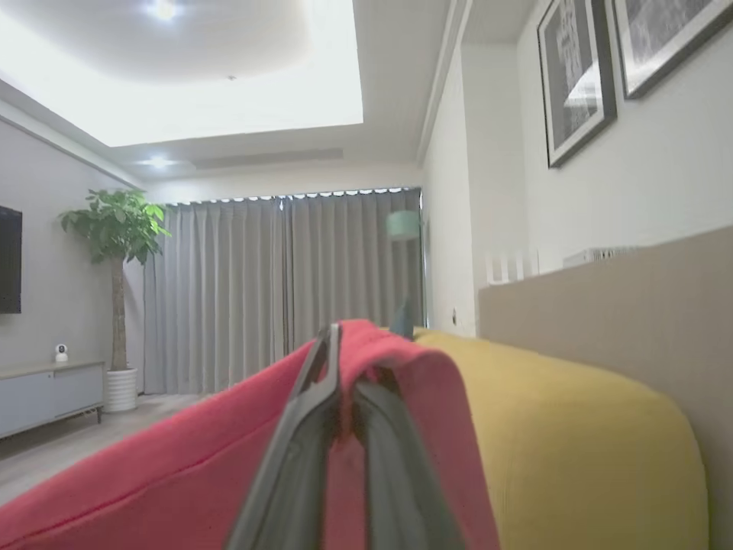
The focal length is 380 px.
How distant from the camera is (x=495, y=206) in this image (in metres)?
1.924

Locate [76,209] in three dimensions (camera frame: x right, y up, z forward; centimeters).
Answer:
(-242.1, 55.2, 301.4)

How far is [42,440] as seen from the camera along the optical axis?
2.248 m

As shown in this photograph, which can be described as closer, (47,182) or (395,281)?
(47,182)

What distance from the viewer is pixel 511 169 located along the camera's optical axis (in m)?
1.946

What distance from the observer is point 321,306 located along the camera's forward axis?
3856 millimetres

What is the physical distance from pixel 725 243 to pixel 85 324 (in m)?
3.901

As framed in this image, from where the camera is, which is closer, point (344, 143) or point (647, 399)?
point (647, 399)

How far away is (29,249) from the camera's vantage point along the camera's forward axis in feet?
8.486

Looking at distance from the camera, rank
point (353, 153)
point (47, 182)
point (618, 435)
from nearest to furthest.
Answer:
point (618, 435) < point (47, 182) < point (353, 153)

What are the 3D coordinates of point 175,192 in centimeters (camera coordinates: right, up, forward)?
(-207.1, 90.1, 403.9)

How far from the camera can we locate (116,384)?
299.7 centimetres

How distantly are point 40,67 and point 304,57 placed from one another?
1.665 meters

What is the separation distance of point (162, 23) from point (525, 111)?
77.90 inches

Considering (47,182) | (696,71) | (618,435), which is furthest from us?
(47,182)

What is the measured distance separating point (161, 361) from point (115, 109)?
2.438 meters

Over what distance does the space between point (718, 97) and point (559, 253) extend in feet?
2.651

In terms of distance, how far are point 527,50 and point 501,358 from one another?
1679 millimetres

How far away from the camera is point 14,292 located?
2.361 m

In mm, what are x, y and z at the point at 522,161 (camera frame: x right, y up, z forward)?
(768, 556, 1949)

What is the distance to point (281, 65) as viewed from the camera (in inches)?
97.33

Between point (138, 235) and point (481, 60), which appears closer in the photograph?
point (481, 60)

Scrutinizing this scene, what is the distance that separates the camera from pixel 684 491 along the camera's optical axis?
1.629 feet
